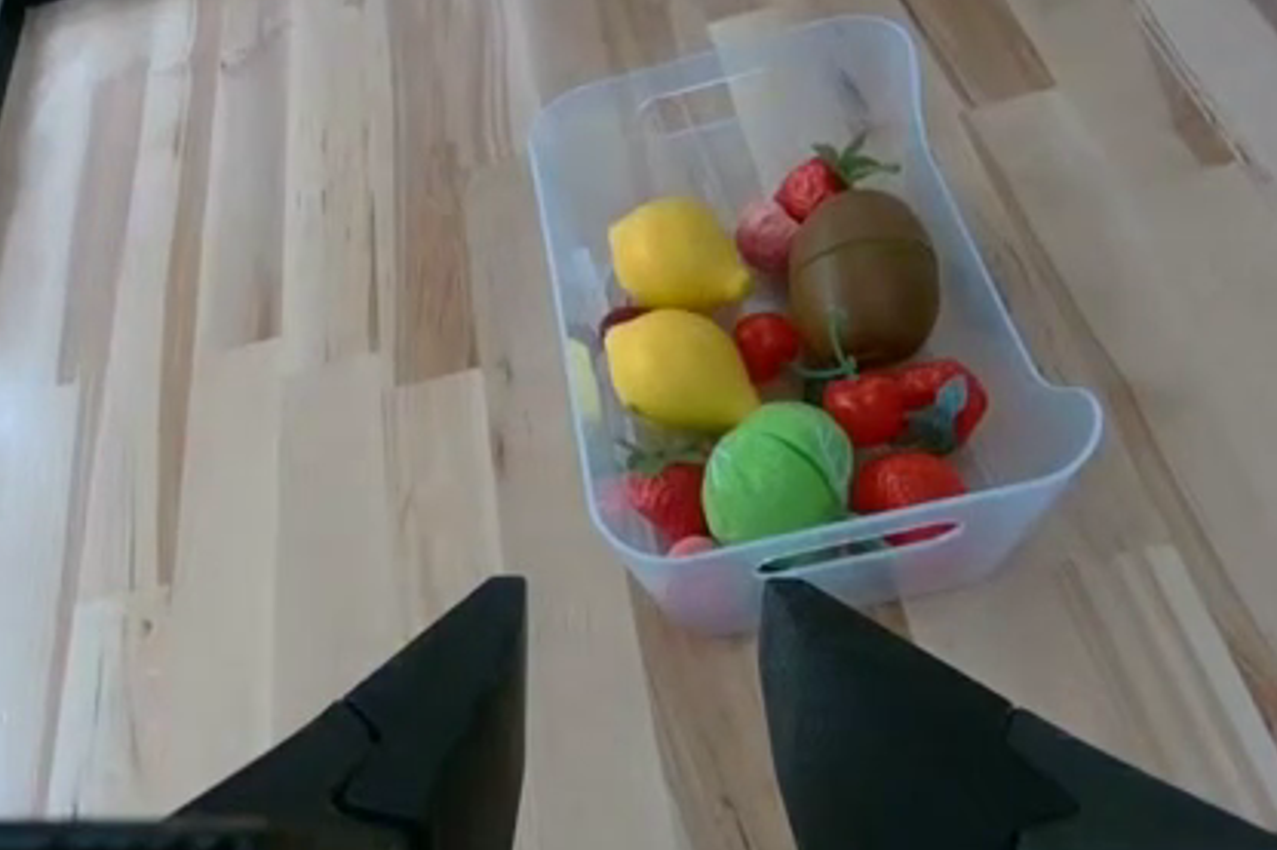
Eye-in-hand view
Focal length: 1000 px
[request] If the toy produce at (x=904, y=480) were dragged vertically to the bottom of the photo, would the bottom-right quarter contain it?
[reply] Yes
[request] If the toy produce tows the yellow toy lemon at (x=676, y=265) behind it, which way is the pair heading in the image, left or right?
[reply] Right
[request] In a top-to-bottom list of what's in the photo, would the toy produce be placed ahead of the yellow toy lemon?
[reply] No
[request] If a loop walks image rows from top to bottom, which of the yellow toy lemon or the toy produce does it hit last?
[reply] The toy produce
